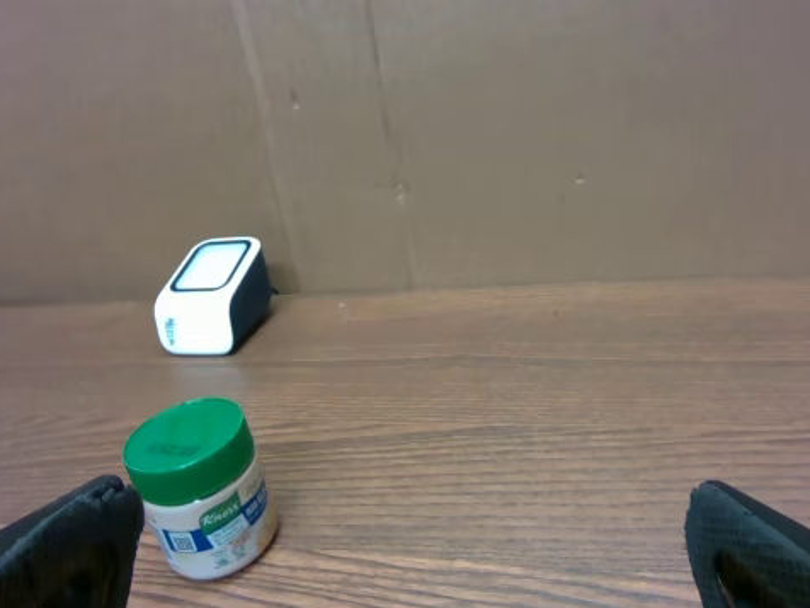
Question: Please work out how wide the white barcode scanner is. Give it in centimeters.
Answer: Approximately 11.5 centimeters

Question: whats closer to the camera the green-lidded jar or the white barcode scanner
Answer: The green-lidded jar

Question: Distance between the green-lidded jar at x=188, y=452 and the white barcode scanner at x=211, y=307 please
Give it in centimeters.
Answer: Approximately 28.9 centimeters

